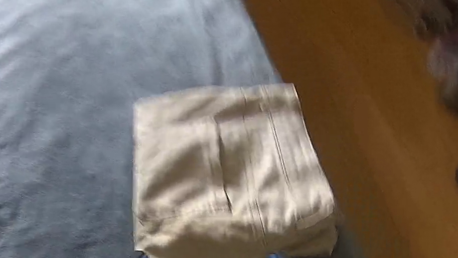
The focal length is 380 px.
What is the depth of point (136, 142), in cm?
46.4
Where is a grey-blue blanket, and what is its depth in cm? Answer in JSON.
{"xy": [107, 3], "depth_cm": 69.5}
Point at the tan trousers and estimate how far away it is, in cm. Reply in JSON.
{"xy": [230, 182], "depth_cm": 41.7}
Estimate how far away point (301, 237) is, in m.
0.372
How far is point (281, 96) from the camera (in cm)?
44.9
